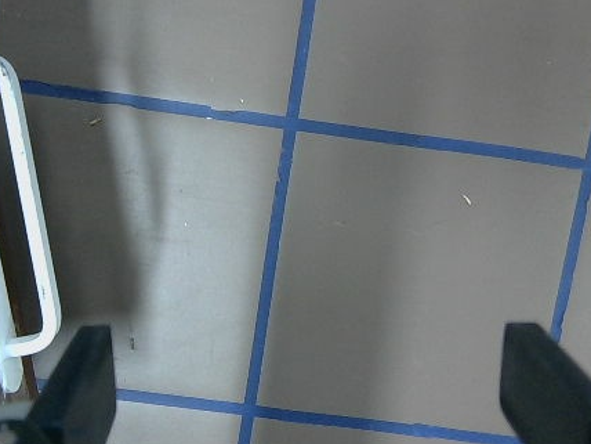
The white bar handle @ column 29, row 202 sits 347 millimeters from the camera.
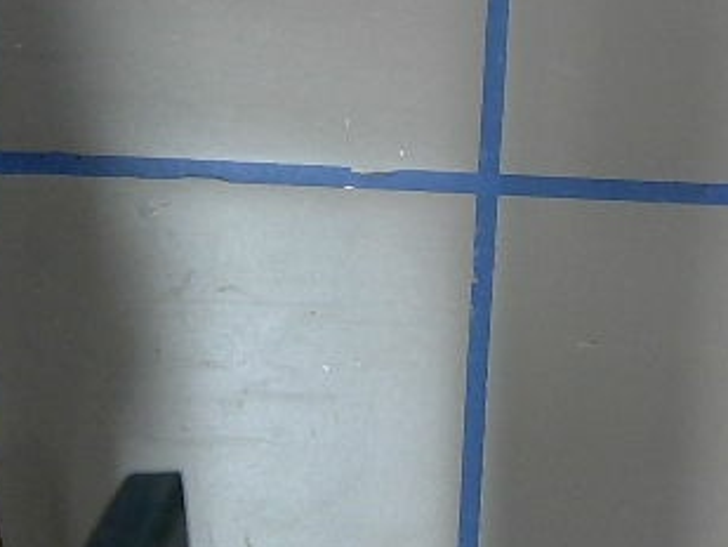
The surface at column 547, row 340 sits 508 millimeters from the camera.
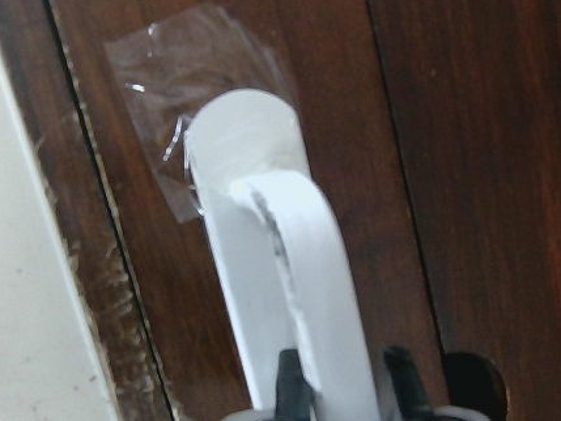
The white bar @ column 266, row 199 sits 138 millimeters from the camera.
